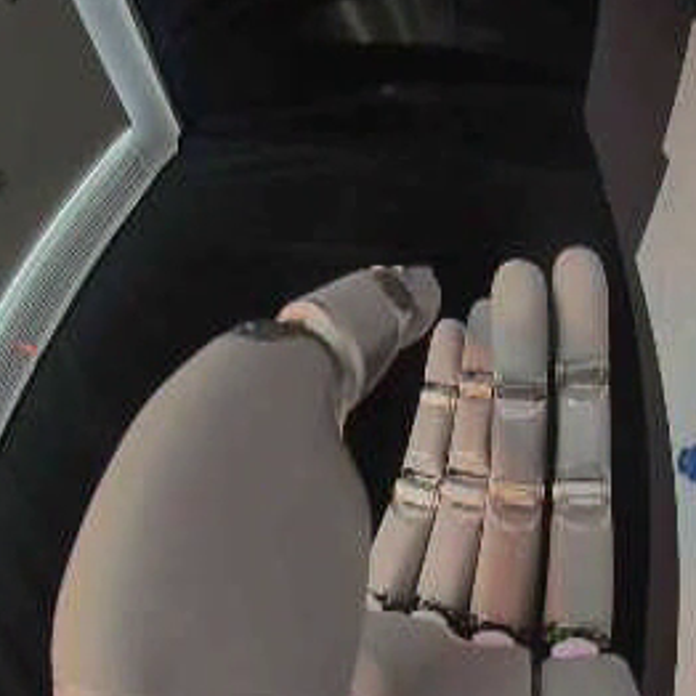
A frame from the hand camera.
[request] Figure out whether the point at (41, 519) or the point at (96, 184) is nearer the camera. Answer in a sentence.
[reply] The nearer one is the point at (41, 519).
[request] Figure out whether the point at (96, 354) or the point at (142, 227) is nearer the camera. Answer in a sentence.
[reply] The nearer one is the point at (96, 354).
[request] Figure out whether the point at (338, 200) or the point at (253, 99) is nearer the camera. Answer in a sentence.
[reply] The nearer one is the point at (338, 200).
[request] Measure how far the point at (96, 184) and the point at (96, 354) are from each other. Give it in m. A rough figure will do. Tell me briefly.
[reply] Looks like 0.74 m.
